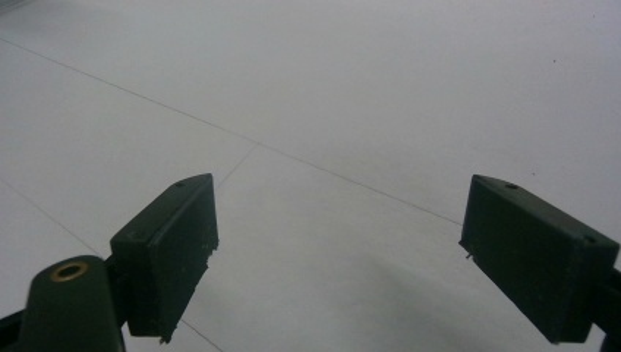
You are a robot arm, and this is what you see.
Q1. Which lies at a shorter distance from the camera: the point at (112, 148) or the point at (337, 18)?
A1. the point at (112, 148)

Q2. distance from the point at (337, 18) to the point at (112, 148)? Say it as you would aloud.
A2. twenty centimetres

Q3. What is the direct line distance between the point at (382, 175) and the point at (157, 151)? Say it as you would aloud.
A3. thirteen centimetres

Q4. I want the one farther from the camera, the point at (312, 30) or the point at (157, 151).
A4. the point at (312, 30)

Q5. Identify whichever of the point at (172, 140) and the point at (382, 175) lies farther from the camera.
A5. the point at (172, 140)

